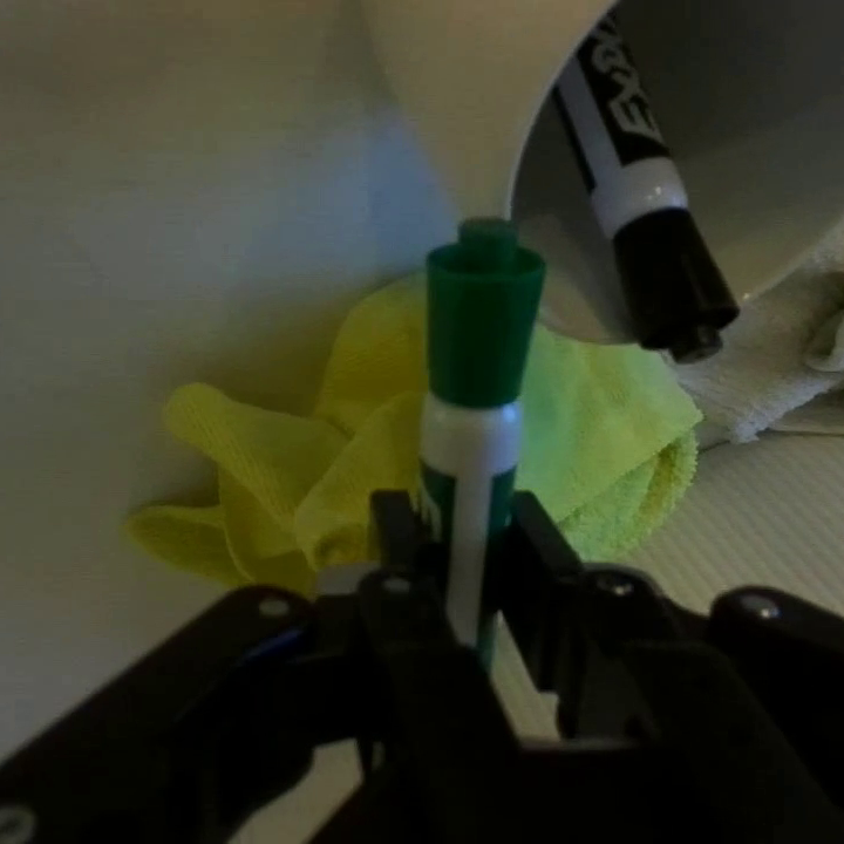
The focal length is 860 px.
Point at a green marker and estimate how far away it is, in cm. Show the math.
Location: (482, 335)
Edge pixels: (422, 427), (519, 441)
Apparent size = √((519 − 422)² + (441 − 427)²) = 98 px
True size ≈ 1.6 cm
Depth = focal length × true size ÷ apparent size = 860 × 1.6 ÷ 98 = 14.0 cm
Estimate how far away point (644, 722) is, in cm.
9.4
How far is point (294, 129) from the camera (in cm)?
23.8
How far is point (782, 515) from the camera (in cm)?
36.8
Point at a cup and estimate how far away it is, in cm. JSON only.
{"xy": [776, 129], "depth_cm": 17.6}
